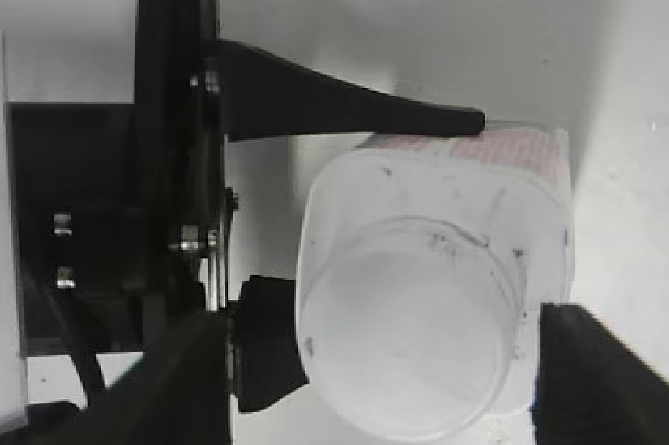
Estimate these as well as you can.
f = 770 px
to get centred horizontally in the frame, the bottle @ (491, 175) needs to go left.
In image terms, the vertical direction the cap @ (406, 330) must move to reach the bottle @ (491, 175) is up.
